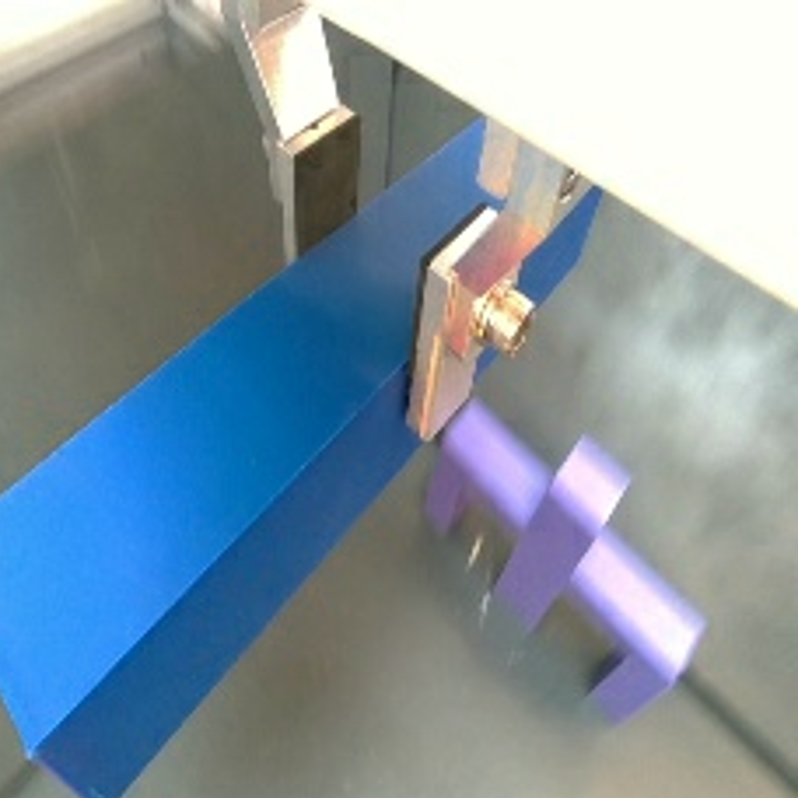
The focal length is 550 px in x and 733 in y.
### Can you estimate how long the blue bar is? Roughly is fine. Spell it out.
Nineteen centimetres.

### How far from the camera would you say the blue bar is? Roughly is fine. Spell it out.
Eleven centimetres.

